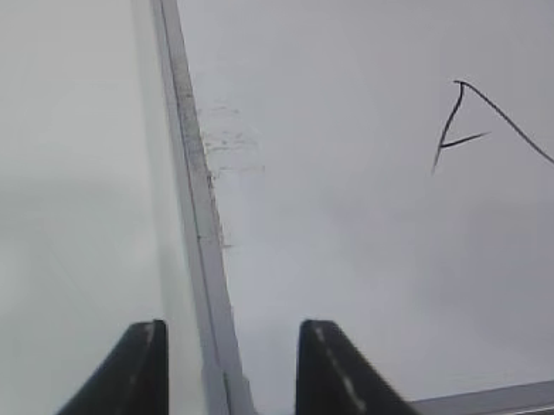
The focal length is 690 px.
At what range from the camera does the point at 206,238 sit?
36.2 centimetres

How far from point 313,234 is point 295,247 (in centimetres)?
1.3

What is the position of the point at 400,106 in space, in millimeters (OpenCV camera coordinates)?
(73, -60, 424)

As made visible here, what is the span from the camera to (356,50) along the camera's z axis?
454 millimetres

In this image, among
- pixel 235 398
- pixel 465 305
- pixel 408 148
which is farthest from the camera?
pixel 408 148

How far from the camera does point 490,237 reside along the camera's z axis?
14.56 inches

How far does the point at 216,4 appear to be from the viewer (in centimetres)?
47.9

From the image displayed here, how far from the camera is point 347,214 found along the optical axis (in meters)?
0.375

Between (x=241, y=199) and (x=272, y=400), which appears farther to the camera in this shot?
(x=241, y=199)

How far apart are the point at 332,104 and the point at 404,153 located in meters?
0.055

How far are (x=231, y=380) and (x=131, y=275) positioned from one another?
79 mm

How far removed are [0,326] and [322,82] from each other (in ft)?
0.771

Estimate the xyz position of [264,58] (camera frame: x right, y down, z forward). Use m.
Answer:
(-0.008, -0.096, 0.446)

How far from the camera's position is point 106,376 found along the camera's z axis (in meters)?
0.095

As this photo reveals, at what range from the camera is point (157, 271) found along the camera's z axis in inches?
13.95

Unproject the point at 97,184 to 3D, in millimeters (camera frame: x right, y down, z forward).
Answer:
(-102, -13, 386)

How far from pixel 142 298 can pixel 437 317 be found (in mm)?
142

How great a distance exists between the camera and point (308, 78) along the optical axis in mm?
437

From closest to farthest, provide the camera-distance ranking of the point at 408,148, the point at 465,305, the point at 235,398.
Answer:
the point at 235,398, the point at 465,305, the point at 408,148

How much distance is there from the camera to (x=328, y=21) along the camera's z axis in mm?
471

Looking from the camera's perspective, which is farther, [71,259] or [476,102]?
[476,102]

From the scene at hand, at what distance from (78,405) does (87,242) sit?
0.938 feet

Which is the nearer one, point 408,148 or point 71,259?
point 71,259
